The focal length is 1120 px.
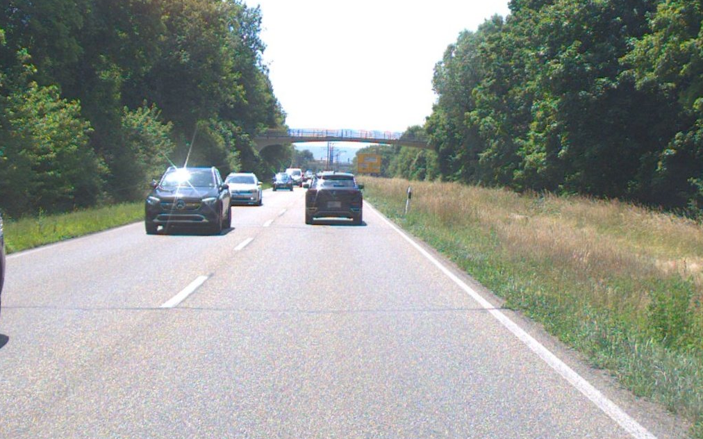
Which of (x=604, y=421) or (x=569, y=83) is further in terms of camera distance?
(x=569, y=83)

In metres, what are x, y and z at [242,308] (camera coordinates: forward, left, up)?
(12.92, 1.24, -0.97)

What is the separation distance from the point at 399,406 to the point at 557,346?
3059 mm

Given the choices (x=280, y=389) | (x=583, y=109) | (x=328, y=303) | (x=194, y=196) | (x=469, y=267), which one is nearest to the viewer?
(x=280, y=389)

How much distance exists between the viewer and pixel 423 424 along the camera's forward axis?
6.97 meters

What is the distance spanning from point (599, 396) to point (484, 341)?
2647 mm

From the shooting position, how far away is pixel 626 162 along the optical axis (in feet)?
191

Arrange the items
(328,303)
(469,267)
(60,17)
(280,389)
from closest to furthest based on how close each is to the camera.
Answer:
1. (280,389)
2. (328,303)
3. (469,267)
4. (60,17)

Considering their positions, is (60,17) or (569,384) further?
(60,17)

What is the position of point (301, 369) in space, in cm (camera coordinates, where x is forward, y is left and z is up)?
(887, 39, -112)

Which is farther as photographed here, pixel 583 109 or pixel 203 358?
pixel 583 109

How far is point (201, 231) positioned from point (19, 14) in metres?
18.9

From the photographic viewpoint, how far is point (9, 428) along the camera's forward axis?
6.79 meters

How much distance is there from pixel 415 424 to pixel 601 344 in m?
3.24

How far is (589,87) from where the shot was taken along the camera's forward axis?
167ft

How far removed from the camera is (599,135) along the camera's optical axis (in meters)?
51.4

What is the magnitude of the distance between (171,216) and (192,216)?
55 centimetres

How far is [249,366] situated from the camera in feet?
29.6

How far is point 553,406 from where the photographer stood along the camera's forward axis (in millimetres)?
7546

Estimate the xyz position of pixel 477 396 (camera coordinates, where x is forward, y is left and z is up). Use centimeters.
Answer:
(775, -87, -116)

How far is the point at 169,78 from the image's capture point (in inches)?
3026

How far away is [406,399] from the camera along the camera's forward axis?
7816 mm

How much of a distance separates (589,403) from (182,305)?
21.7 ft
